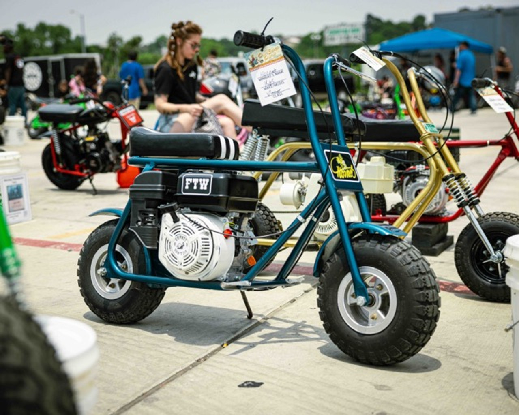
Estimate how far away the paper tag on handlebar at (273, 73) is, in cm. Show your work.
Opposite edges: (260, 48), (279, 101)
Actual span ≈ 27.2 cm
Span in the image = √((279 − 260)² + (101 − 48)²) = 56 px
Focal length ≈ 730 px
Distance = focal length × actual span / span in the image = 730 × 27.2 / 56 = 354.6 cm
